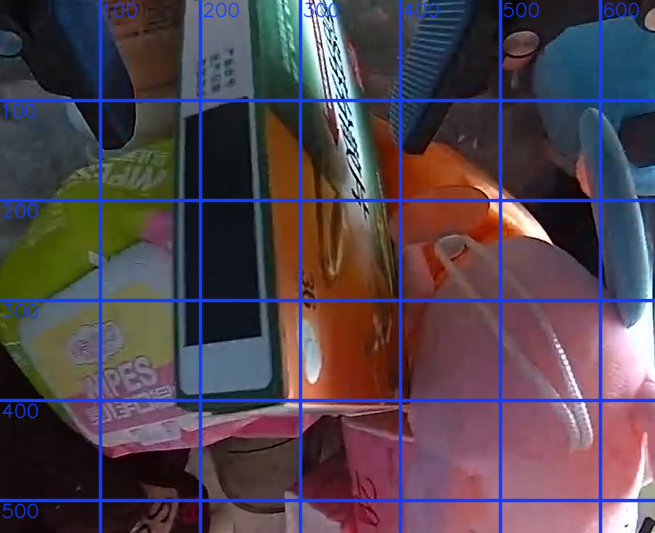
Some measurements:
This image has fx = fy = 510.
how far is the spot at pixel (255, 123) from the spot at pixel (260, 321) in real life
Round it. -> Around 3 cm.
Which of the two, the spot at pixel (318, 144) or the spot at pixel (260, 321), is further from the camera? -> The spot at pixel (318, 144).
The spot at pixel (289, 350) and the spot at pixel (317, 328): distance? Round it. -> Around 1 cm.
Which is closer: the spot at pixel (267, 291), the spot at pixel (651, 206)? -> The spot at pixel (267, 291).
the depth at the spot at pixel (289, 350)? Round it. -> Around 7 cm.
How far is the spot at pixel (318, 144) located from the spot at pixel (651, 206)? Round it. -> Around 22 cm.
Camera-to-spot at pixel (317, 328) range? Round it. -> Around 8 cm.
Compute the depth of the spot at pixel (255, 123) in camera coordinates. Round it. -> Around 8 cm.
